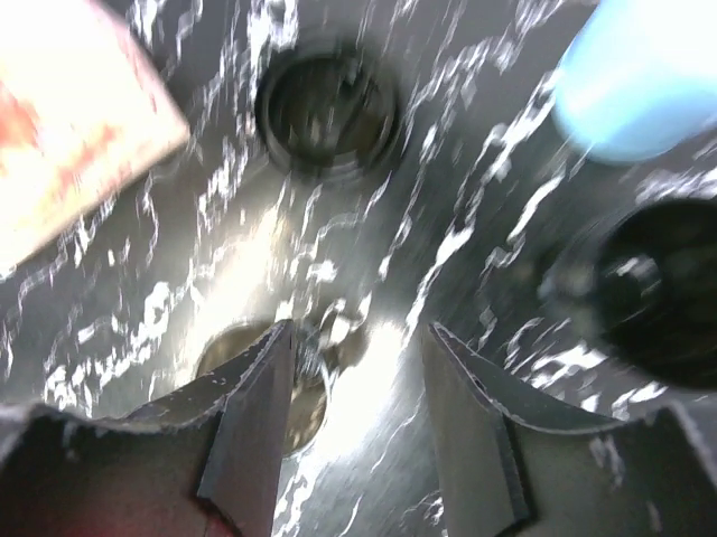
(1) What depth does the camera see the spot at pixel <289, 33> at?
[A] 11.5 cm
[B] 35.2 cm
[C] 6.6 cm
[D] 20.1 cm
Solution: B
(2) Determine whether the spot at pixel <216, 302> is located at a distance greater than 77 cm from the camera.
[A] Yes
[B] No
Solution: B
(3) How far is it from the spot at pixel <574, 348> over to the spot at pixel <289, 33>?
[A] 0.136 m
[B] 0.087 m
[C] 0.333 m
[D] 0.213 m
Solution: C
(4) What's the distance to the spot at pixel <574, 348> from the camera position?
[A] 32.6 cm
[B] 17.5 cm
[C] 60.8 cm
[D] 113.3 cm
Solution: A
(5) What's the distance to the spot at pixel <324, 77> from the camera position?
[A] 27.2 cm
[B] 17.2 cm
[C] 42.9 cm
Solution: A
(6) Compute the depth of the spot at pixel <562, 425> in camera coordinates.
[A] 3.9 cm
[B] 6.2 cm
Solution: B
